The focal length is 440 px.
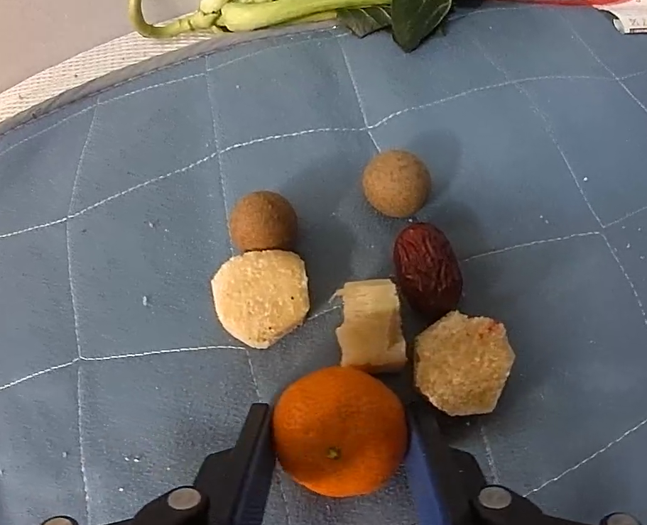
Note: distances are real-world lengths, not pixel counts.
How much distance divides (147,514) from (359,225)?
108 mm

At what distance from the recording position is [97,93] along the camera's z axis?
207 mm

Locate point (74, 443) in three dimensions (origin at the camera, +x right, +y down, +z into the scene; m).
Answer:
(-0.083, 0.058, 0.120)

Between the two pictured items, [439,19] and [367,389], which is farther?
[439,19]

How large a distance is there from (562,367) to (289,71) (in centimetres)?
16.7

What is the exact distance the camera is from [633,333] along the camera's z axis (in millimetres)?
113

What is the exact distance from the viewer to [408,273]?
0.410 ft

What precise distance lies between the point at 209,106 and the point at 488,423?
16.9 centimetres

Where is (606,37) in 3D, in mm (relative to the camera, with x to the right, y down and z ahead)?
(154, -130, 182)

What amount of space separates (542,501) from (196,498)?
0.300ft

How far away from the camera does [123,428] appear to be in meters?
0.12

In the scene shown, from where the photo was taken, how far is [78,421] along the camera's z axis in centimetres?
12.3

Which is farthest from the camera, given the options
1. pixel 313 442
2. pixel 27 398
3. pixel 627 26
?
pixel 627 26

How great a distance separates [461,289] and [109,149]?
0.16 m

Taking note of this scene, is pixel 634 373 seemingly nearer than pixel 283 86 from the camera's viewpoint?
Yes

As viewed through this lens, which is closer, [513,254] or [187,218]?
[513,254]

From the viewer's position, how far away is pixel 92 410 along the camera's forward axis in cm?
12.5

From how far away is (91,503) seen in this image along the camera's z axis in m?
0.11

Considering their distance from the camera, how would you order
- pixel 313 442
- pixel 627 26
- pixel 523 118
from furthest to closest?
1. pixel 627 26
2. pixel 523 118
3. pixel 313 442

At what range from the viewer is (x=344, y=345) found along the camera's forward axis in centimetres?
11.5

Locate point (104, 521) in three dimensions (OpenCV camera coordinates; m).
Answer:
(-0.070, 0.079, 0.107)

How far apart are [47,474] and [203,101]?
16.6 centimetres

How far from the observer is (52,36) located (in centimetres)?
22.3
